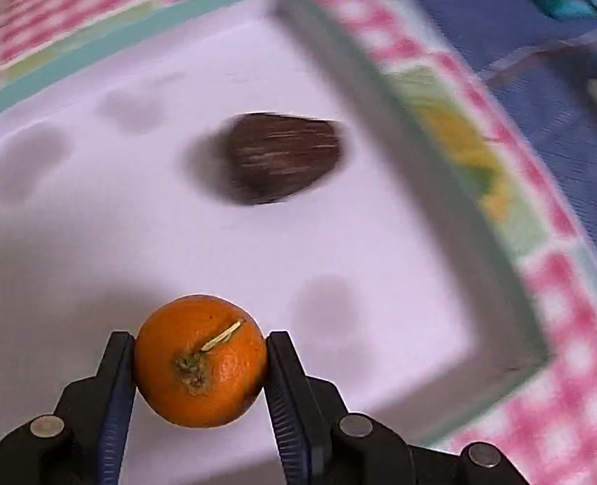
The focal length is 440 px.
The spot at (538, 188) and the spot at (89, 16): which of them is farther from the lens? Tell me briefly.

The spot at (89, 16), by depth.

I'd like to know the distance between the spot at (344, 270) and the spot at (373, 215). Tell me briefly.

About 28 mm.

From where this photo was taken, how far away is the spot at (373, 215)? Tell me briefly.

Roughly 187 mm.

